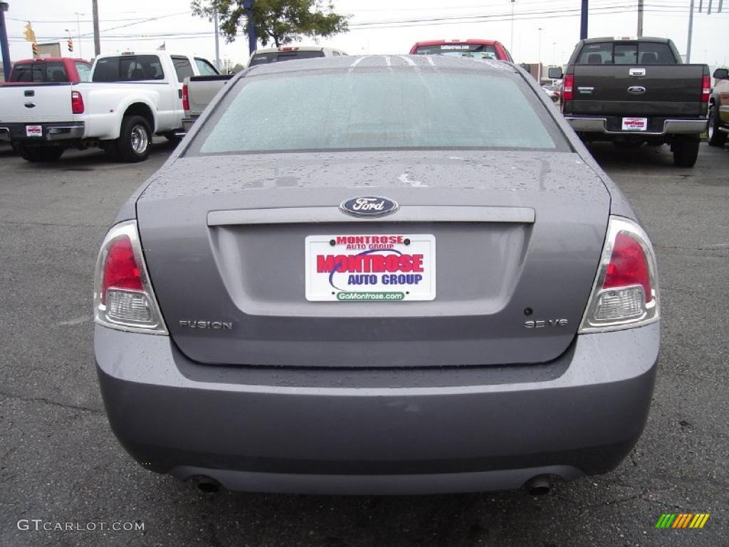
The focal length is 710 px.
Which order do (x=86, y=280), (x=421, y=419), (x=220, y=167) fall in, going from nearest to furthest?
(x=421, y=419), (x=220, y=167), (x=86, y=280)

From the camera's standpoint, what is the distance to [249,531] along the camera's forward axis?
8.26 feet

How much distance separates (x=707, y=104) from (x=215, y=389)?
10417 millimetres

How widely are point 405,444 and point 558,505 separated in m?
0.99

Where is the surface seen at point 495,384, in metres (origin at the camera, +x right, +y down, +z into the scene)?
(0.36, 0.31, 1.99)

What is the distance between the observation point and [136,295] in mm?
2145

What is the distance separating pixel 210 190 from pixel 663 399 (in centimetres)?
243

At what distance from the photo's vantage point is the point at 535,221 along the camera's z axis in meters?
2.04

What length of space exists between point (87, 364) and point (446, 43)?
10.8 meters

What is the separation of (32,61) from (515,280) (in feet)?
48.2

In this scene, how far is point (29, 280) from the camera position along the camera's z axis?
18.8 feet

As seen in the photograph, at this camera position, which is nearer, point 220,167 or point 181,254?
point 181,254

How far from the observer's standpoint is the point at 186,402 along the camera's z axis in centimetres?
202

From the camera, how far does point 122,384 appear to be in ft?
6.82

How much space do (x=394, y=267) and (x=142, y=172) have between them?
10831 mm

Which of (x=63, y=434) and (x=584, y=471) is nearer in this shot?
(x=584, y=471)

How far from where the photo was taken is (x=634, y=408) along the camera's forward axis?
205 cm

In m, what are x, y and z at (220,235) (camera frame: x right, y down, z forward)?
(-0.42, -0.11, 2.08)

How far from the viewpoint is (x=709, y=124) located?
1495 cm

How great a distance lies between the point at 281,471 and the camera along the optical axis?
6.72 feet

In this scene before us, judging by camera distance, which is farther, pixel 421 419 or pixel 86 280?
pixel 86 280

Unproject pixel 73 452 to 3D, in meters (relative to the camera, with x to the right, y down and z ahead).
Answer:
(-1.24, 0.76, 3.04)

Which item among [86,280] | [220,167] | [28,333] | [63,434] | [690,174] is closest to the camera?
[220,167]
